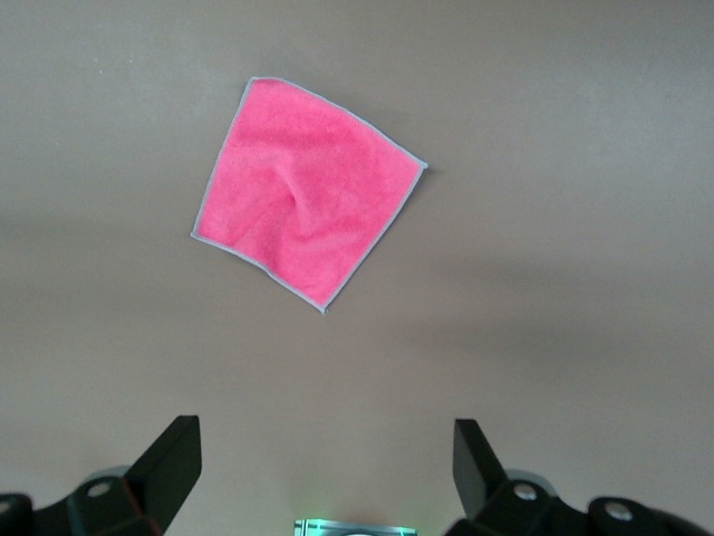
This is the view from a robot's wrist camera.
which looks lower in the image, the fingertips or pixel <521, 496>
Pixel <521, 496> is lower in the image.

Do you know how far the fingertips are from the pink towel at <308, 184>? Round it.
It's 41 centimeters.

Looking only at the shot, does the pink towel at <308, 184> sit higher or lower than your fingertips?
In the shot, the pink towel at <308, 184> appears higher than the fingertips.

